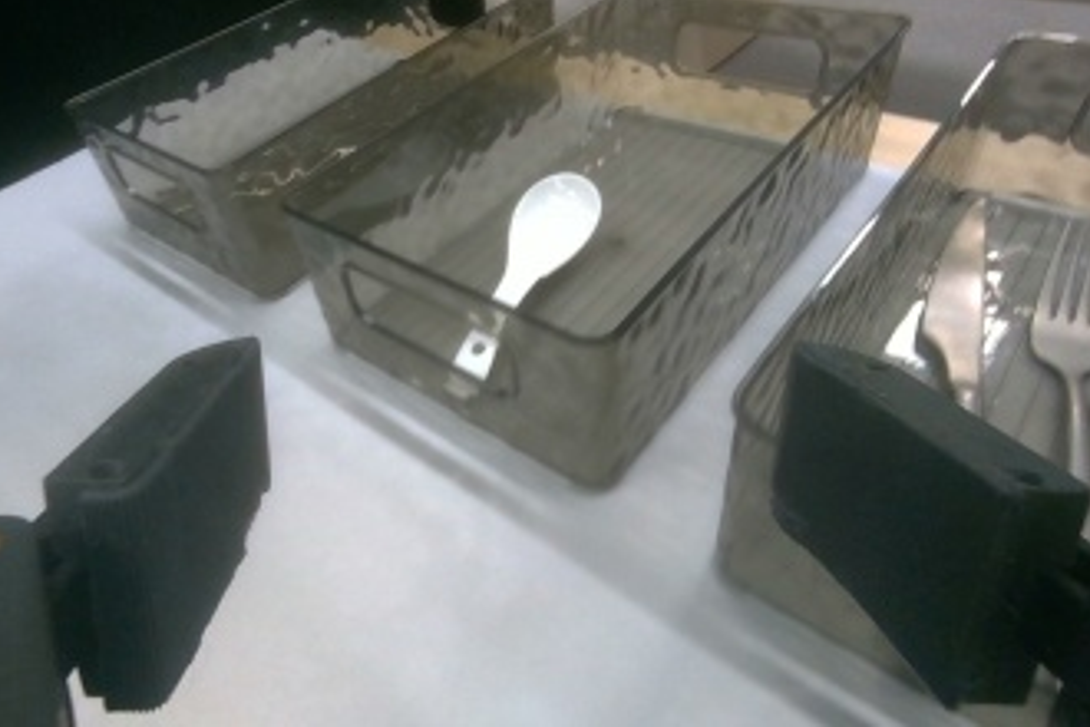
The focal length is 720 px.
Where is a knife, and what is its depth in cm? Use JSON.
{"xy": [952, 312], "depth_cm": 29.0}
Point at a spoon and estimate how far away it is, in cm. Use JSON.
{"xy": [556, 223], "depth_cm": 34.4}
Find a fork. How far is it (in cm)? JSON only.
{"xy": [1071, 322], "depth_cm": 28.0}
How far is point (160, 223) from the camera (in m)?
0.400
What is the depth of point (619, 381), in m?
0.219
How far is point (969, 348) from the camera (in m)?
0.275
